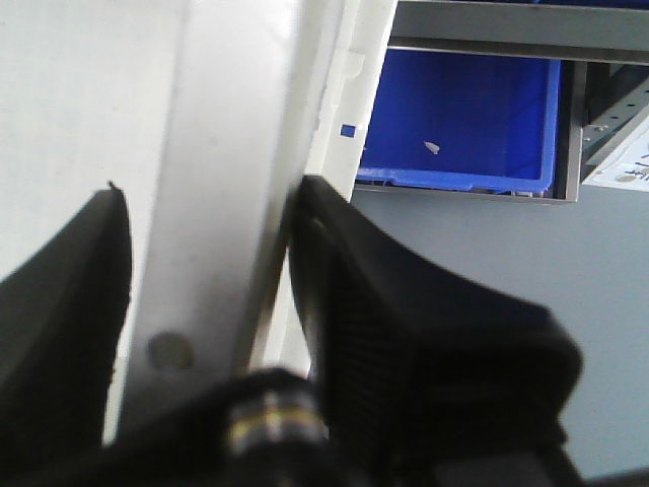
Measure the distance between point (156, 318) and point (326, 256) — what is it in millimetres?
32

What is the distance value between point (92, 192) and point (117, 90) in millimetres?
59

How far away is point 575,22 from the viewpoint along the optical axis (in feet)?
1.430

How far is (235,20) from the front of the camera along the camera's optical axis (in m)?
0.079

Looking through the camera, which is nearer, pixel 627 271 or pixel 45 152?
pixel 45 152

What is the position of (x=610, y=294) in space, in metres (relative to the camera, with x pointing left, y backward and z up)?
(-0.598, -1.054, -0.142)

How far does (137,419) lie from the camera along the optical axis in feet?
0.265

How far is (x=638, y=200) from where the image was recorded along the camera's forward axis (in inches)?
43.07

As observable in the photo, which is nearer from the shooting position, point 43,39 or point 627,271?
point 43,39

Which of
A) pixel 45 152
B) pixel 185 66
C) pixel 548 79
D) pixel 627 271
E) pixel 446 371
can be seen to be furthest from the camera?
pixel 627 271

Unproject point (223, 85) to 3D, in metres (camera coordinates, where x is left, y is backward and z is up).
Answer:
(0.016, -0.082, 0.023)

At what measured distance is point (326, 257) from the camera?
9.6cm

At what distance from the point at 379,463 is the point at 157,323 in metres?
0.040

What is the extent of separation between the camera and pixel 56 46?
0.291m

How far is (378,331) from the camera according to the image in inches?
2.68

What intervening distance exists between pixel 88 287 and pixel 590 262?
3.678ft

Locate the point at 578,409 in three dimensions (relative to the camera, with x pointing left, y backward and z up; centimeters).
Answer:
(-55.0, -109.2, -39.4)

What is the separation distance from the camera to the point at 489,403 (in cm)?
6.1

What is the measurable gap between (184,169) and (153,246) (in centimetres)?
1.3

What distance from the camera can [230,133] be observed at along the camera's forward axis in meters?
0.083

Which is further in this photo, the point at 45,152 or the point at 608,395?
the point at 608,395

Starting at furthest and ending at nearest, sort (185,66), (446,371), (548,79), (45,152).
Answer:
(548,79)
(45,152)
(185,66)
(446,371)

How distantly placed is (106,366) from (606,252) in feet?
3.680
